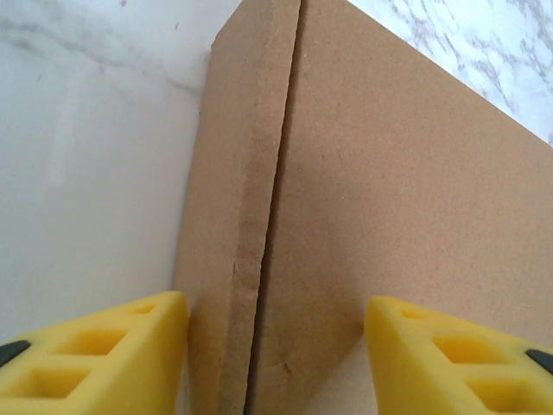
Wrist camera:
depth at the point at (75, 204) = 4in
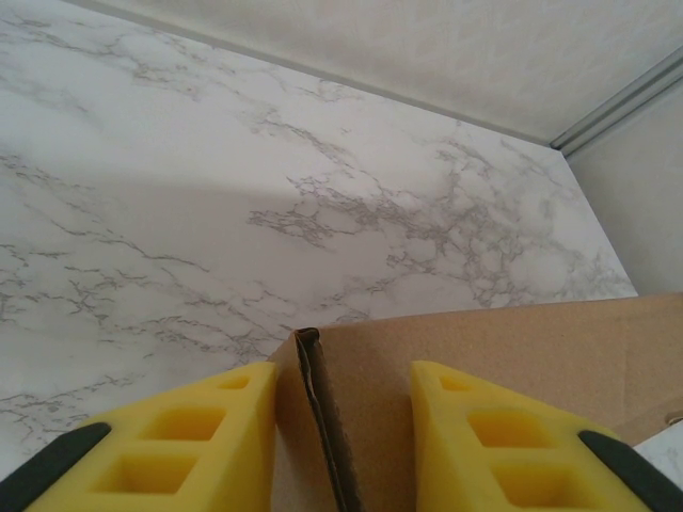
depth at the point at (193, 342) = 9in
